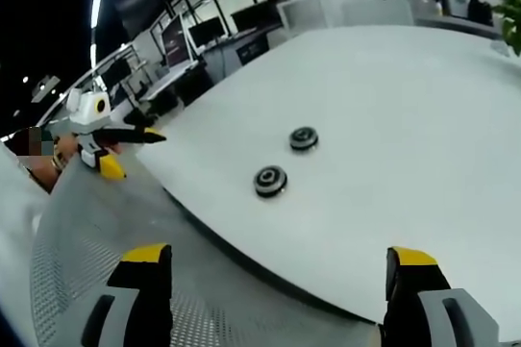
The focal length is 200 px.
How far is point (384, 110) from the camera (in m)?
0.309
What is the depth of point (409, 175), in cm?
20.5
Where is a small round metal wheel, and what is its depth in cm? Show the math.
Location: (271, 178)
Endpoints: (254, 189), (285, 173)
Size in the image = sqrt((285 - 254)^2 + (189 - 173)^2) = 35 px
Real size ≈ 4.3 cm
Depth = focal length * real size / size in the image = 200 * 4.3 / 35 = 24.6 cm
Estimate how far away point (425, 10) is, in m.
1.360
